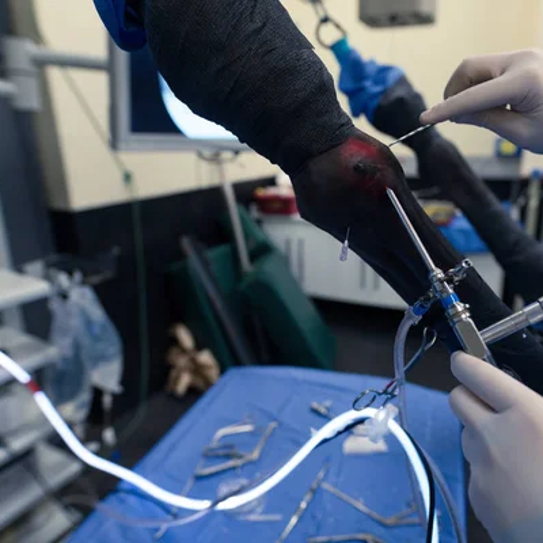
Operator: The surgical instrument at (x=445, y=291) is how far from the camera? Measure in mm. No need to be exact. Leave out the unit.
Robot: 383
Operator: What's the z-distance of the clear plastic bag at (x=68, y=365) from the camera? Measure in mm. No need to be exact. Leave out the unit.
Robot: 1021
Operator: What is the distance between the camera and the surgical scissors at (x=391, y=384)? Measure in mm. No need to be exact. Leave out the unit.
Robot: 480
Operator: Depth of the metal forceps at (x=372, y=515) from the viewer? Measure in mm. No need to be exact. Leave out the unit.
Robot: 628
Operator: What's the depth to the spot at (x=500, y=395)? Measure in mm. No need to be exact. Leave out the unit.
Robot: 357
